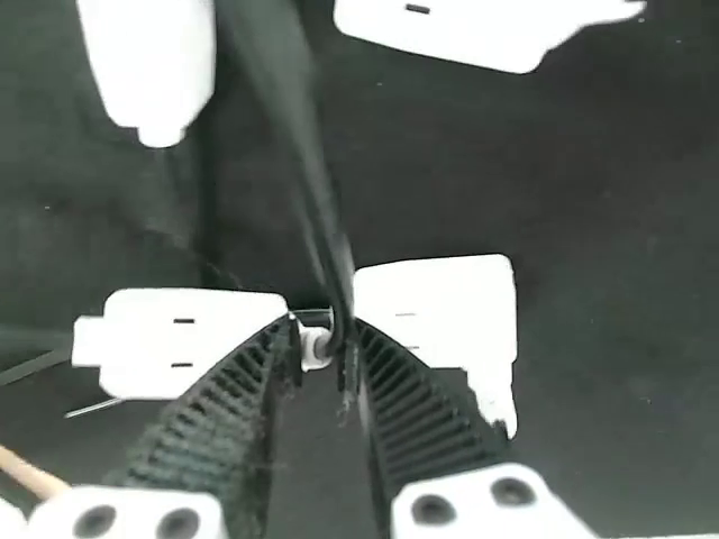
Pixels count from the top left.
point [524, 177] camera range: 15 cm
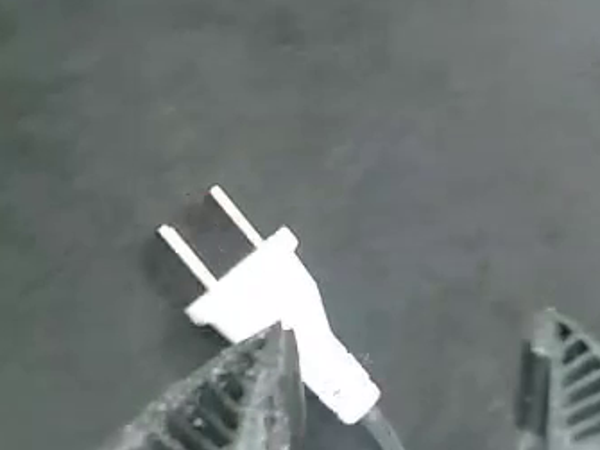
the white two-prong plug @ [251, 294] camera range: 16 cm
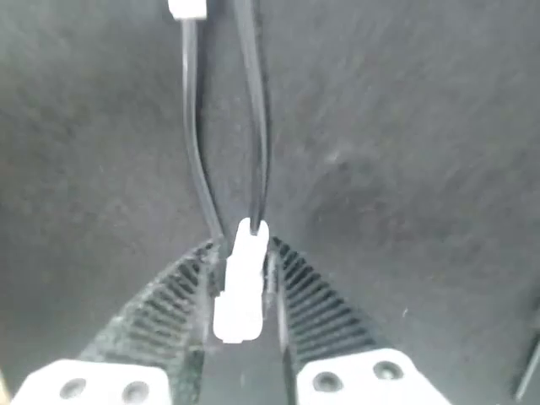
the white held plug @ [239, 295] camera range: 12 cm
